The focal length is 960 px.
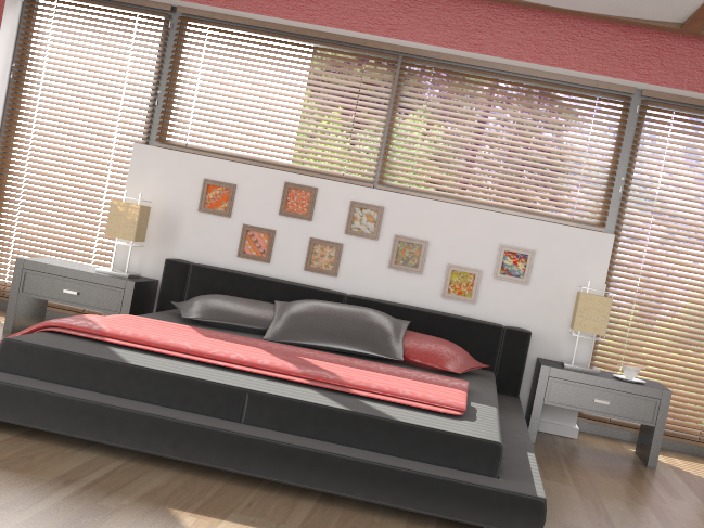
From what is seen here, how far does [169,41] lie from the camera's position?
20.1ft

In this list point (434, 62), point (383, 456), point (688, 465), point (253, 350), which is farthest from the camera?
point (434, 62)

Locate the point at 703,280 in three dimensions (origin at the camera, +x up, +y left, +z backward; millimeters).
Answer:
(-97, -2103, -5669)

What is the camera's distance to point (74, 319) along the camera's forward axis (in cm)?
396

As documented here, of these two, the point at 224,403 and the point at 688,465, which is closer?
the point at 224,403

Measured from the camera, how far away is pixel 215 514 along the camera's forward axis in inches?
116

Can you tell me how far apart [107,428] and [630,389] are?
9.45 ft

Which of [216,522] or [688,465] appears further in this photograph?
[688,465]

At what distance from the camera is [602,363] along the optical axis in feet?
18.9

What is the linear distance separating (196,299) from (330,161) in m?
1.40

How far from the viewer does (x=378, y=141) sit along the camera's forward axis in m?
5.93

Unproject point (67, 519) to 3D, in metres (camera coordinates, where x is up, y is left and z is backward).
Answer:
(-0.70, 0.78, -2.67)

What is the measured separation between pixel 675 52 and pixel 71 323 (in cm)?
371

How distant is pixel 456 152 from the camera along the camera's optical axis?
19.5ft

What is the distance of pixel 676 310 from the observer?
18.7 ft

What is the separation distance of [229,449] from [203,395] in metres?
0.26

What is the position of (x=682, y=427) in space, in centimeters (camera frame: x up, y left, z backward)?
(-99, -200, -571)

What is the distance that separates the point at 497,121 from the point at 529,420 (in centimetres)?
185

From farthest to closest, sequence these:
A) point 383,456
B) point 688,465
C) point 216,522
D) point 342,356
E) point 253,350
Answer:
point 688,465, point 342,356, point 253,350, point 383,456, point 216,522

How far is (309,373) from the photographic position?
3759 mm

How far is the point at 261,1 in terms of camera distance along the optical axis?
5.84m

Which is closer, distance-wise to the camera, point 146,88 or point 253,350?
point 253,350

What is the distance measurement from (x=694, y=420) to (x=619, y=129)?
1.81 m
